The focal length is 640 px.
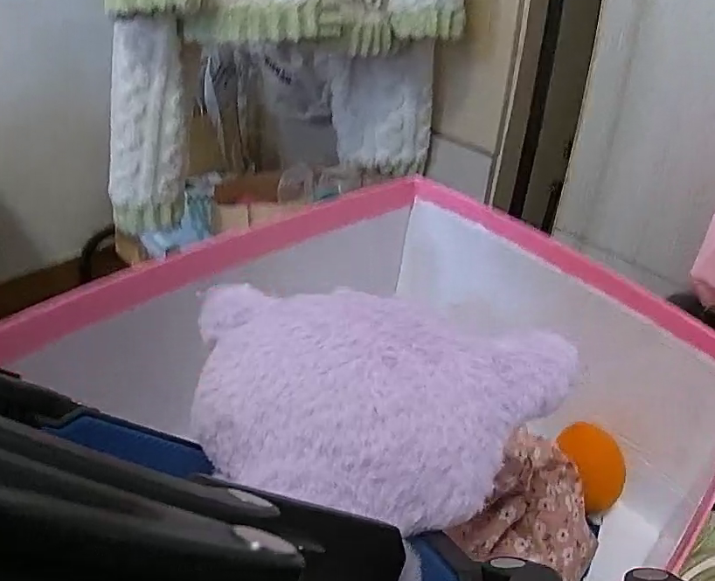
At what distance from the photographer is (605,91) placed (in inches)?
34.10

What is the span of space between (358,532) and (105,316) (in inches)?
6.04

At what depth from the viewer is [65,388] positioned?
0.223 m

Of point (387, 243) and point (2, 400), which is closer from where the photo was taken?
point (2, 400)

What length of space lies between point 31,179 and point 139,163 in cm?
61.9

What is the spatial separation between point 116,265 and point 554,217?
41.80 inches

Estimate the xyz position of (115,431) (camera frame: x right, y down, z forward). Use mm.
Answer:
(-54, 31, 136)

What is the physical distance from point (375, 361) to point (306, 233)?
0.159 m

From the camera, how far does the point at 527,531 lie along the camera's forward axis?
0.761 ft

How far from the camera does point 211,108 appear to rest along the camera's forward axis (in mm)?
1421

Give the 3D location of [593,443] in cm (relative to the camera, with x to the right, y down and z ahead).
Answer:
(11.1, 6.8, 28.6)

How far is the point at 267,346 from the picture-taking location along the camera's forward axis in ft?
0.486

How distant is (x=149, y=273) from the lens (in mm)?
237

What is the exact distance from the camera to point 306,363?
0.470 ft

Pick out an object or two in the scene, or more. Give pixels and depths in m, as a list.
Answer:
- orange ball [592,460]: 0.284 m

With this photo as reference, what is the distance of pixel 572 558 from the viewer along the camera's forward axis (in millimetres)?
232

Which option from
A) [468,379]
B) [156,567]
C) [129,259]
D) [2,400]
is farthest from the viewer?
[129,259]

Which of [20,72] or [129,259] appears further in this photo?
[129,259]
